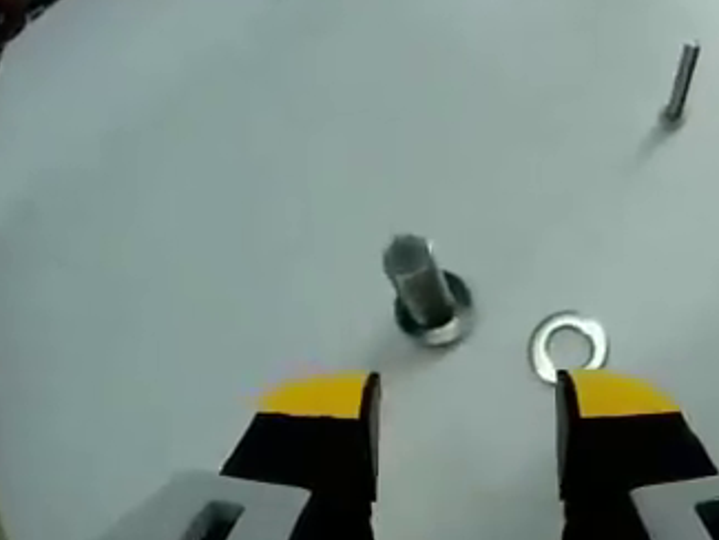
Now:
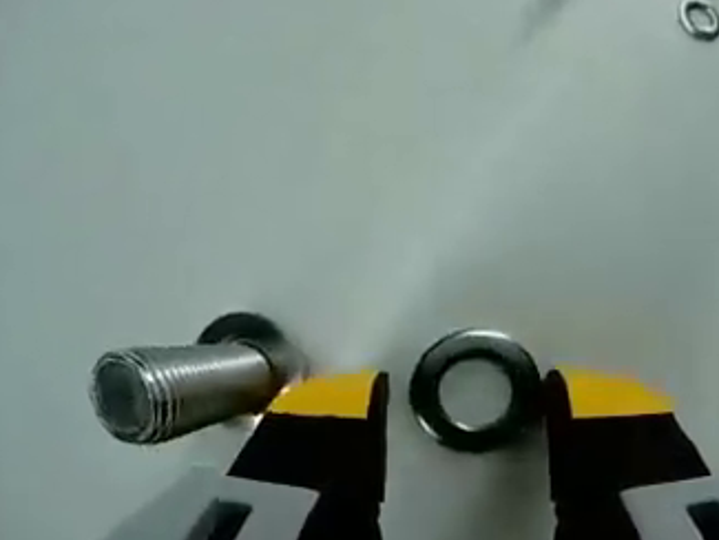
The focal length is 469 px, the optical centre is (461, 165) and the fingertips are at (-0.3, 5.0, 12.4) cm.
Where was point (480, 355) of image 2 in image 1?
[574, 329]
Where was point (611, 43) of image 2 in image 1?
[681, 175]
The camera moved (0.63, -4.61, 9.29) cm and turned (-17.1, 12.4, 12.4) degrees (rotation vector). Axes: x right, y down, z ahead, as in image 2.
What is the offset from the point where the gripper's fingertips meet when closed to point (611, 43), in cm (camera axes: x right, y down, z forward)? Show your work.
In image 1: (681, 175)
Lens distortion: too large to triangulate
Estimated depth ≈ 16.0 cm
Right of the camera ≈ 5.5 cm
Down from the camera ≈ -4.4 cm
Offset = (right, down, depth) − fingertips = (5.5, -4.4, 16.0) − (-0.3, 5.0, 12.4) = (5.8, -9.4, 3.6) cm
Would the fingertips close on that exact spot? no
